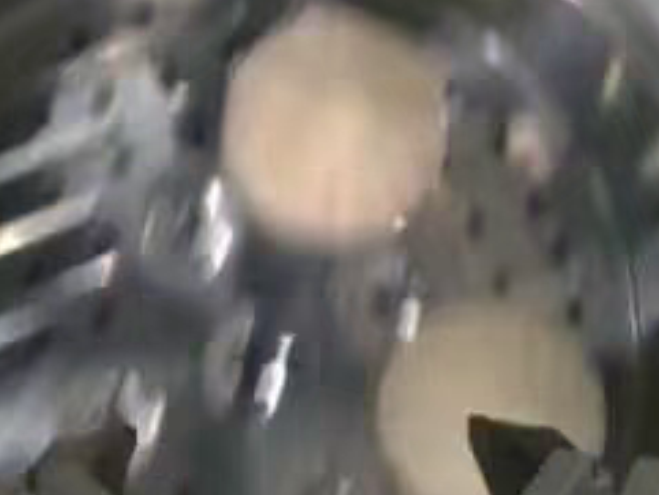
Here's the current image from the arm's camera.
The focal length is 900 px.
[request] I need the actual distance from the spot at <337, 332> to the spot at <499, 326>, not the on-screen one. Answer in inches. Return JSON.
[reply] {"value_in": 2}
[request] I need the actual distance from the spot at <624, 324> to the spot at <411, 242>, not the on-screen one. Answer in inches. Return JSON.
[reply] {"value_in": 3}
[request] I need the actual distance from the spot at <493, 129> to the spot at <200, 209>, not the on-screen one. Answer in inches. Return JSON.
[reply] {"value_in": 4}
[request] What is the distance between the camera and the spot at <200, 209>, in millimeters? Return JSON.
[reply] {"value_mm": 311}
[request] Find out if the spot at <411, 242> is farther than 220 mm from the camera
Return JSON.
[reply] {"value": true}
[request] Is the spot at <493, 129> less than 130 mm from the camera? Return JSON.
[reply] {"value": false}
